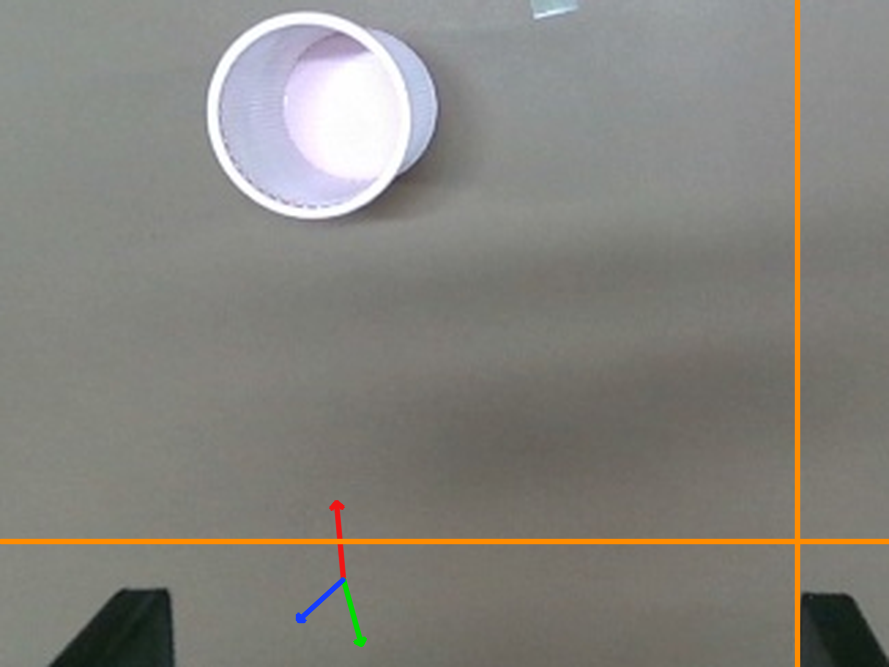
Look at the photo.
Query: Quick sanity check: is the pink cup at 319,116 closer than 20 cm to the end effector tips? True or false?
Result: False.
